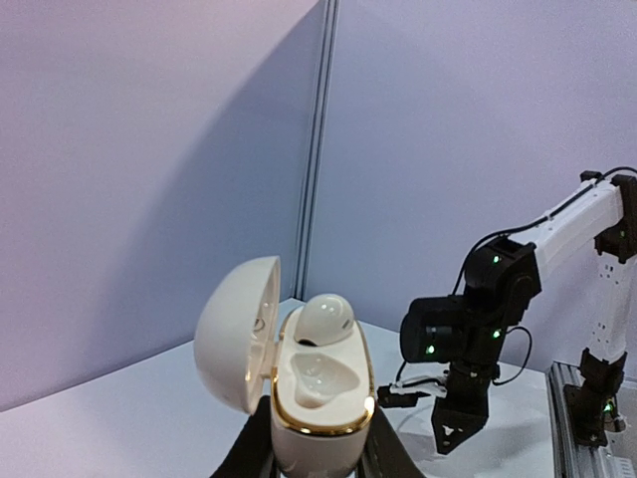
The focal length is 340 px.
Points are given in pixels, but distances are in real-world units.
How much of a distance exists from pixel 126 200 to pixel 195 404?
1.107 ft

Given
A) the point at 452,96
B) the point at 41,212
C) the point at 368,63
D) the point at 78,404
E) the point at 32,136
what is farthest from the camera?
the point at 368,63

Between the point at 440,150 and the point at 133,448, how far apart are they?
835 mm

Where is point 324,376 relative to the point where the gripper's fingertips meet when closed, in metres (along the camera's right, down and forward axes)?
(0.002, -0.021, -0.023)

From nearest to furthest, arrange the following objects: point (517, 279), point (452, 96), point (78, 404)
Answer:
1. point (517, 279)
2. point (78, 404)
3. point (452, 96)

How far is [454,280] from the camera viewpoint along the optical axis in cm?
77.7

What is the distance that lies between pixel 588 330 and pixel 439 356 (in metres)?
0.612

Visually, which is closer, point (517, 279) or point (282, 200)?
point (517, 279)

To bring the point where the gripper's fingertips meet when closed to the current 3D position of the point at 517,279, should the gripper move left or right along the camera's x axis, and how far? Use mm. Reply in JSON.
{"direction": "right", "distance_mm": 204}

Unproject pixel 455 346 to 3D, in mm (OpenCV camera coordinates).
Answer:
(149, 119, 326)

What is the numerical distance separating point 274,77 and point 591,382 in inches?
36.04

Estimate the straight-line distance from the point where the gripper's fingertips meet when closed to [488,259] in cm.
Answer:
30.0

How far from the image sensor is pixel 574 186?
0.603m

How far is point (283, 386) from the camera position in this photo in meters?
0.066

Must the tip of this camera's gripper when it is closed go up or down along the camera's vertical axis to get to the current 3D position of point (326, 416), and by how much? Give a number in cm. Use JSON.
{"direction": "up", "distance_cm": 1.7}

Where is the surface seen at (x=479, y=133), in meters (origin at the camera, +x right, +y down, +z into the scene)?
(0.382, -0.233, 0.706)

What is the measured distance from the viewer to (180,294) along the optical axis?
61.9 centimetres

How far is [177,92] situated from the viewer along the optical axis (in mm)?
515

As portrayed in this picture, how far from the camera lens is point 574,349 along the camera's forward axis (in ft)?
2.068

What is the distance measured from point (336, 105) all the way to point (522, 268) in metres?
0.715

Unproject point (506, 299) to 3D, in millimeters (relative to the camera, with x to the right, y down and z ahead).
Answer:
(195, 67, 306)

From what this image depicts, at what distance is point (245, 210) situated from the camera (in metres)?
0.743

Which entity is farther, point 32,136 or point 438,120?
point 438,120

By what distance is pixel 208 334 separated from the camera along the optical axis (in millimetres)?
65

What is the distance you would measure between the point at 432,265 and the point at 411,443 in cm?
46.8

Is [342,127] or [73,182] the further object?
[342,127]

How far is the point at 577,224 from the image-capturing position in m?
0.315
